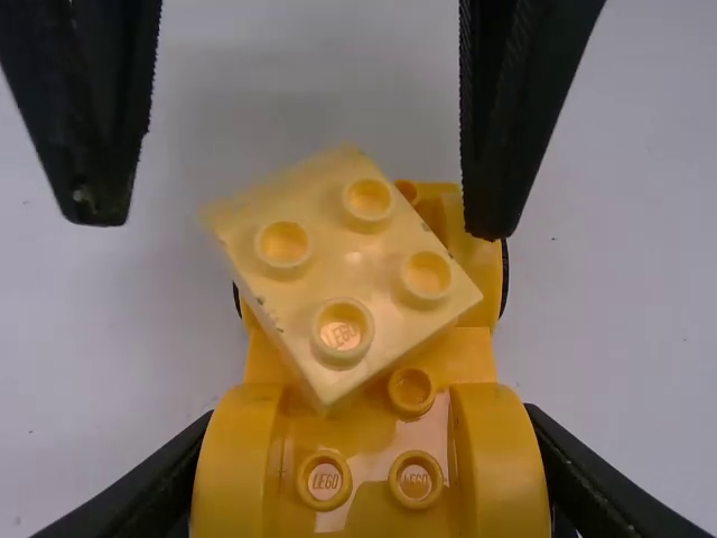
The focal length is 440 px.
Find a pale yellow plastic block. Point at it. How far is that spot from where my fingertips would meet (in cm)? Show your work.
Where the fingertips would meet: pixel (370, 432), depth ≈ 9.5 cm
Pale yellow plastic block: pixel (347, 279), depth ≈ 7.2 cm
Ahead = object depth - fingertip depth = 7.2 - 9.5 = -2.3 cm
Right of the fingertips ≈ -0.4 cm
Down from the fingertips ≈ -3.3 cm
Straight-line distance = sqrt(ahead^2 + right^2 + down^2) = sqrt((-2.3)^2 + (-0.4)^2 + (-3.3)^2) = 4.0 cm
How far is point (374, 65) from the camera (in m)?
0.171
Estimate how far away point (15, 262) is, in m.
0.123
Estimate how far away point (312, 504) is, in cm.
7.5
